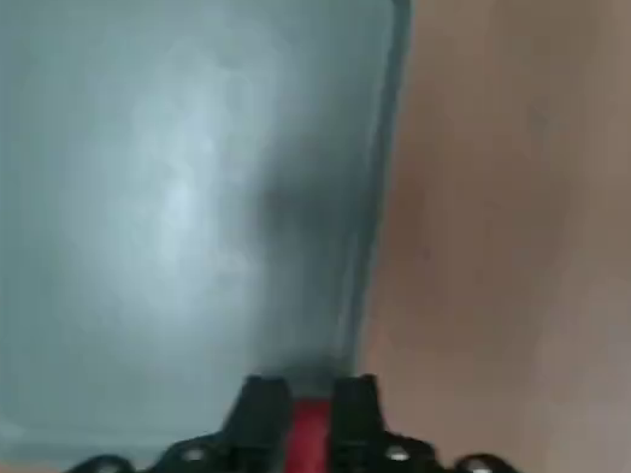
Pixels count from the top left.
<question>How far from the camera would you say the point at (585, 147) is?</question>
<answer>Approximately 32.2 centimeters.</answer>
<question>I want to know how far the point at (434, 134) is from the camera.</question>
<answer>It's 31.0 centimeters away.</answer>
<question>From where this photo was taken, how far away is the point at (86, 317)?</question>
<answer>That's 31.0 centimeters.</answer>
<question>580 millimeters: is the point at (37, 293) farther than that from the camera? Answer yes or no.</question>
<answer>No.</answer>
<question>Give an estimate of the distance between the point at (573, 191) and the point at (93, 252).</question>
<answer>Best guess: 33.2 centimeters.</answer>
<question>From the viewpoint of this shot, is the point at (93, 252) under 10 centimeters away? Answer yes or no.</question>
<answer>No.</answer>
